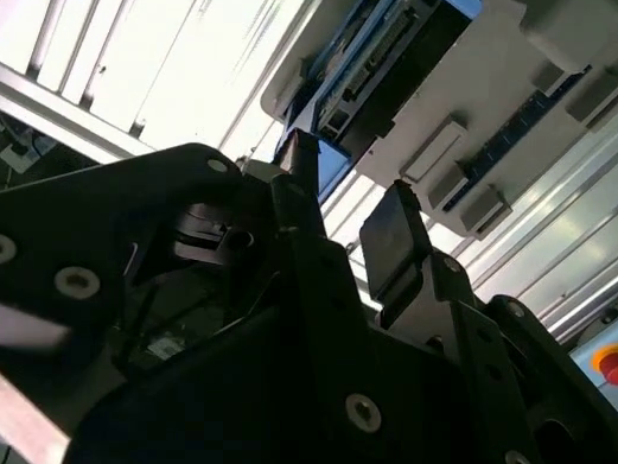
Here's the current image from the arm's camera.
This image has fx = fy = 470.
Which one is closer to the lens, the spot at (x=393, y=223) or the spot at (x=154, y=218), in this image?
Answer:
The spot at (x=154, y=218)
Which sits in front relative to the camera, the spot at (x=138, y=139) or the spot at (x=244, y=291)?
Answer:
The spot at (x=244, y=291)
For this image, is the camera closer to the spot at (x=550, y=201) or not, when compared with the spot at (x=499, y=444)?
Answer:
Nope
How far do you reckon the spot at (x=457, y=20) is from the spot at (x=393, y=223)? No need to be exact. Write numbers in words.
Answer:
Three inches
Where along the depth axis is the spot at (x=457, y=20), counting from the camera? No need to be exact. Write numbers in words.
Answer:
Six inches
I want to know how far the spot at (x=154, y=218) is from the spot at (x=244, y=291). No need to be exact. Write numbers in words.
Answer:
One inch
